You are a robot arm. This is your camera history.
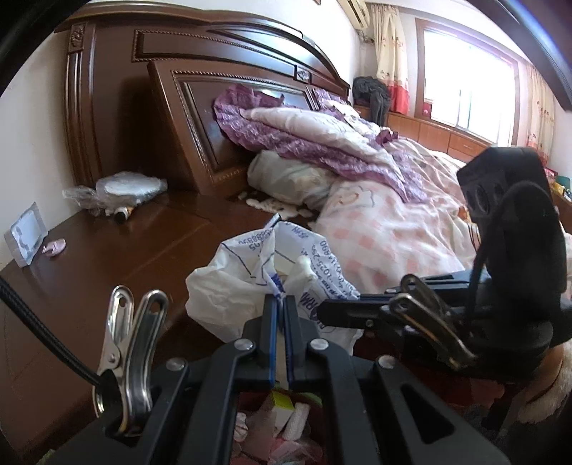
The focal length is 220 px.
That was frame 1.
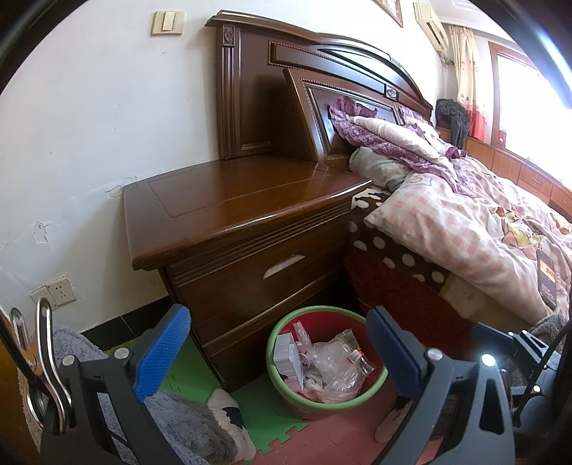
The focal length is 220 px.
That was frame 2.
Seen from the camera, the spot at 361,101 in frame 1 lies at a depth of 76 inches.
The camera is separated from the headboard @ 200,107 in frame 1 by 14 inches.
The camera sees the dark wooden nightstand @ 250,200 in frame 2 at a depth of 12 inches.
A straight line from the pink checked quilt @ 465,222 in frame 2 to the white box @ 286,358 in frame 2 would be 17 inches long.
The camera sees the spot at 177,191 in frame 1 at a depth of 14 inches.
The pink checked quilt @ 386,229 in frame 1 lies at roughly 11 inches from the camera.
